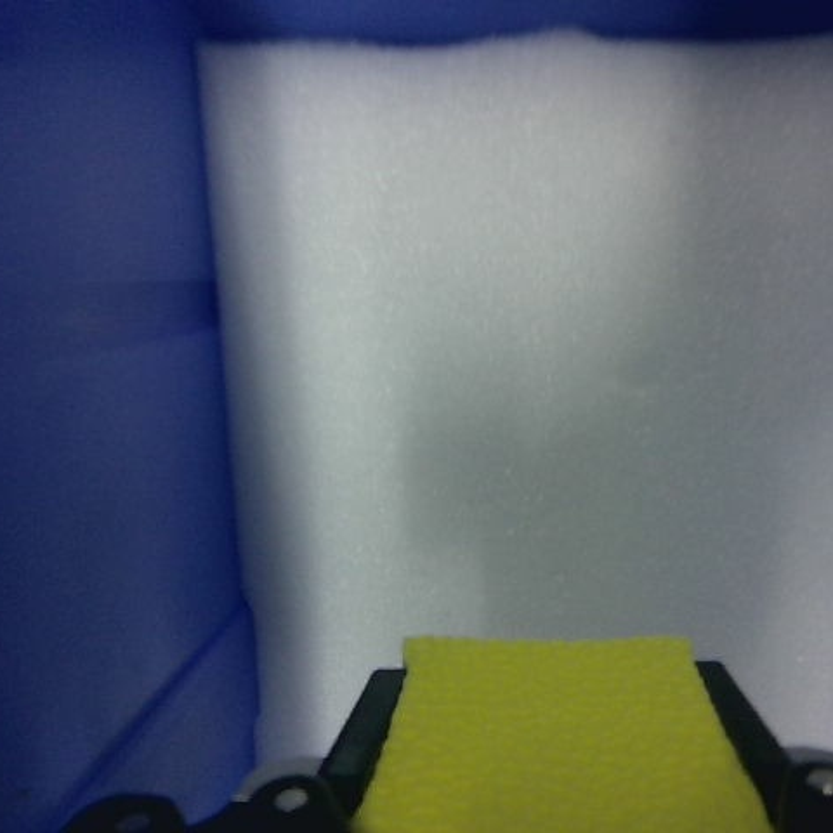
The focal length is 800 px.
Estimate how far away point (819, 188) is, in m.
0.22
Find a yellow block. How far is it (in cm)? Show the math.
Location: (545, 729)
Edge pixels: (387, 735), (726, 735)
Size in pixels = 726 - 387 = 339 px
Actual size ≈ 5.3 cm
Depth = focal length * actual size / size in pixels = 800 * 5.3 / 339 = 12.5 cm
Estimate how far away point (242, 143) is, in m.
0.21
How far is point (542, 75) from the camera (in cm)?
21.7
